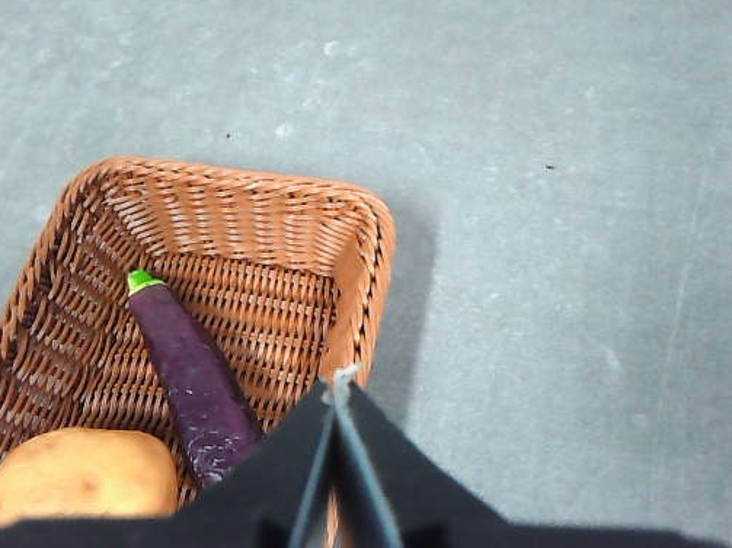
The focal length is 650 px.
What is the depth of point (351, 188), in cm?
36.0
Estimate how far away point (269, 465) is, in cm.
9.2
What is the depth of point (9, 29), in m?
0.535
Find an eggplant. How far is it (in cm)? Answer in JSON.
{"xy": [194, 378], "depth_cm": 33.1}
